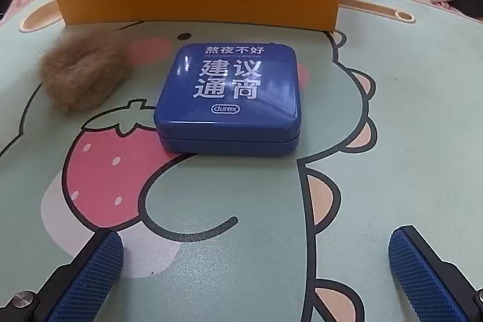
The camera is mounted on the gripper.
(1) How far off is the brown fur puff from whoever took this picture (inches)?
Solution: about 6.0 inches
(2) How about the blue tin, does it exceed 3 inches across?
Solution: nope
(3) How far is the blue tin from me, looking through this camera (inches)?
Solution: about 5.4 inches
